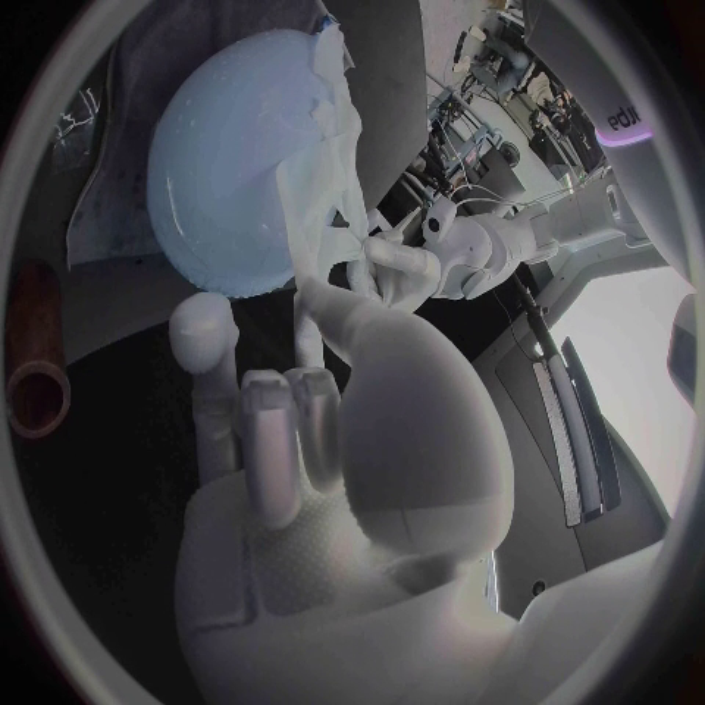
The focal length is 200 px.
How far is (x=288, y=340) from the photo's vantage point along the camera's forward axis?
2.997ft
